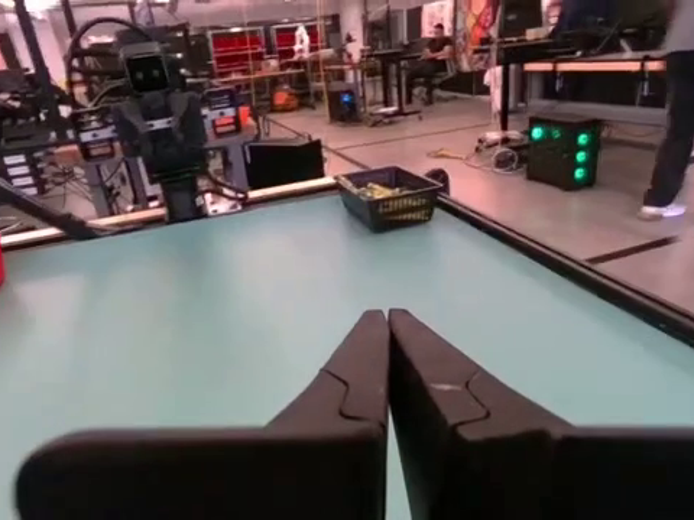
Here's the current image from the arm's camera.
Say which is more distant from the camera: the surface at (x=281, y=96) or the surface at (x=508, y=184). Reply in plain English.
Probably the surface at (x=281, y=96).

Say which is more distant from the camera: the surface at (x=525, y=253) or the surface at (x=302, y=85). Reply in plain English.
Probably the surface at (x=302, y=85).

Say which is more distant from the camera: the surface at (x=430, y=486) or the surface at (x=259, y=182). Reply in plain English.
Probably the surface at (x=259, y=182).

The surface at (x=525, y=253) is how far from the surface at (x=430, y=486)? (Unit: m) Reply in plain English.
Roughly 0.5 meters.

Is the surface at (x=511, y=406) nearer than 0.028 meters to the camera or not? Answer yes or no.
no

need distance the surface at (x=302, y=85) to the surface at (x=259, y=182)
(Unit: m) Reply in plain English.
Roughly 2.2 meters.

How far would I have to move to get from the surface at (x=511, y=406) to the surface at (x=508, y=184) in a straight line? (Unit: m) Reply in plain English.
Straight line: 3.6 meters.

